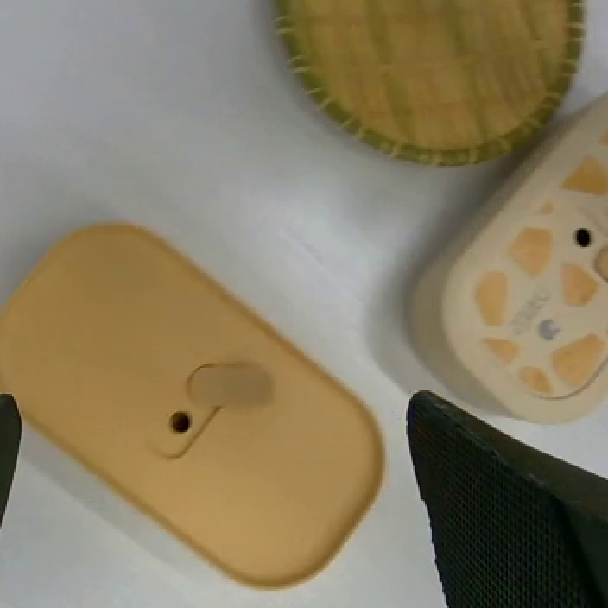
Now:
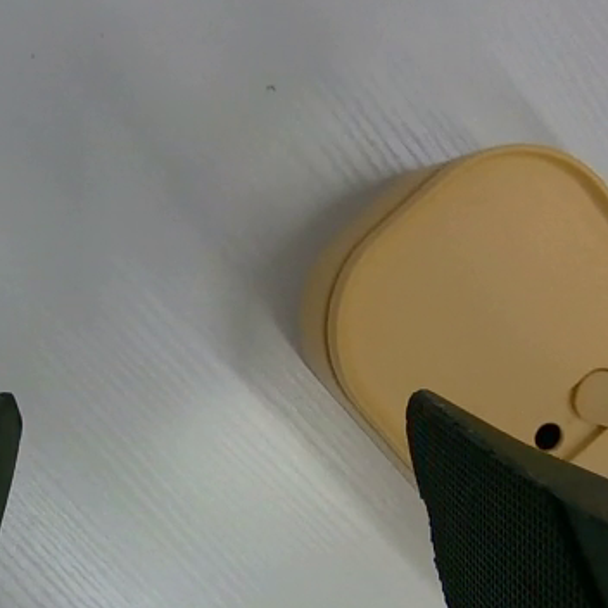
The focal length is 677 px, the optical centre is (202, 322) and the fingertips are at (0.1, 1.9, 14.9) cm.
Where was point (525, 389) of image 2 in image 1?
[156, 390]
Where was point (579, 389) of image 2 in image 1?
[191, 383]
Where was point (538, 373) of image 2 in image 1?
[161, 376]
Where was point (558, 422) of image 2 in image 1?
[186, 409]
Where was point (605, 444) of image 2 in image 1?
[224, 419]
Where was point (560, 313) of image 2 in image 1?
[162, 333]
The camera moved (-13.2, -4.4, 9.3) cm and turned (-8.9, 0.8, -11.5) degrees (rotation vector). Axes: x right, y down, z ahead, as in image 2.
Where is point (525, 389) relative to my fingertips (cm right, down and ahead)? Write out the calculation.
Same point in image 1: (156, 390)
Lens distortion: small
Without the rotation = (156, 390) rotated by (8.9, -0.8, 11.5) degrees = (145, 274)
Disparity in x = 145 - 525 = -380 px
Pixels from centre = 145 - 202 = -57 px
Depth = (focal length * move right - pixels from centre * move ahead) / disparity = (677 * (-13.2) - (-57) * 9.3) / (-380) = (-8936.4 - (-530.1)) / (-380) = -8406.3 / (-380) = 22.1 cm
Right of the camera = (x - centre x) * depth / focal length = (525 - 202) * 22.1 / 677 = 10.5 cm
Down from the camera = (y - centre y) * depth / focal length = (389 - 322) * 22.1 / 677 = 2.2 cm
From the fingertips = (right, down, depth) - fingertips = (10.5, 2.2, 22.1) - (0.1, 1.9, 14.9) = (10.4, 0.3, 7.2) cm
Between the fingers? no
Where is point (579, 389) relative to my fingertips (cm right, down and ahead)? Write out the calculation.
Same point in image 1: (191, 383)
Lens distortion: small
Without the rotation = (191, 383) rotated by (8.9, -0.8, 11.5) degrees = (180, 274)
Disparity in x = 180 - 579 = -399 px
Pixels from centre = 180 - 202 = -22 px
Depth = (focal length * move right - pixels from centre * move ahead) / disparity = (677 * (-13.2) - (-22) * 9.3) / (-399) = (-8936.4 - (-204.6)) / (-399) = -8731.8 / (-399) = 21.9 cm
Right of the camera = (x - centre x) * depth / focal length = (579 - 202) * 21.9 / 677 = 12.2 cm
Down from the camera = (y - centre y) * depth / focal length = (389 - 322) * 21.9 / 677 = 2.2 cm
From the fingertips = (right, down, depth) - fingertips = (12.2, 2.2, 21.9) - (0.1, 1.9, 14.9) = (12.1, 0.3, 7.0) cm
Between the fingers? no
